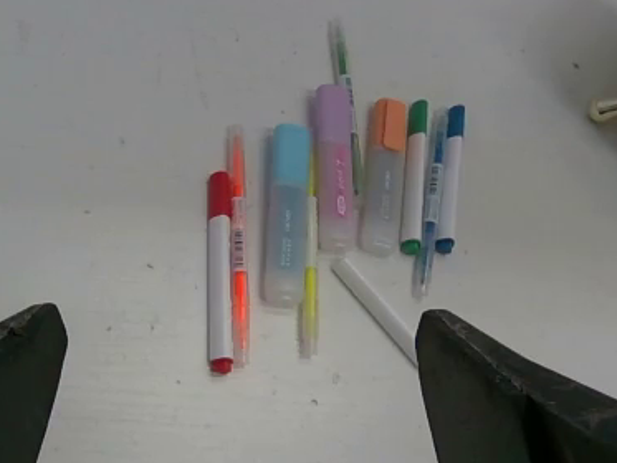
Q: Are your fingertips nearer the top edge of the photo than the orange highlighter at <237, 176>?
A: no
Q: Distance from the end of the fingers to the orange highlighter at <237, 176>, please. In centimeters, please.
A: 26.4 cm
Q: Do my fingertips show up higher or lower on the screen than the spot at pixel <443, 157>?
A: lower
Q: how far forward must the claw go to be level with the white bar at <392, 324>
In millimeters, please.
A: 139 mm
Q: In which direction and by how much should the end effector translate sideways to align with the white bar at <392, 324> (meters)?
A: 0.087 m right
